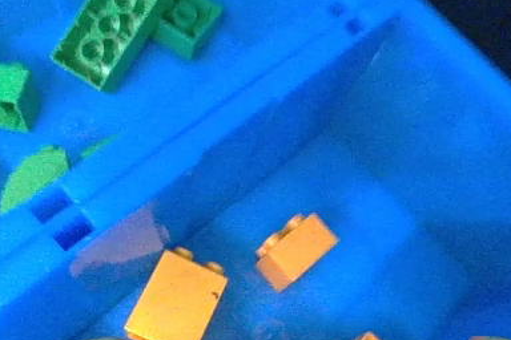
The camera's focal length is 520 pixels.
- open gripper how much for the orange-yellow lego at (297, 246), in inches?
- Roughly 0.9 inches.
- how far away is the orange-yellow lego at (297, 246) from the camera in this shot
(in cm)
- Roughly 25.5 centimetres.
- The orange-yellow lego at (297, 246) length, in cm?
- Roughly 3.9 centimetres.
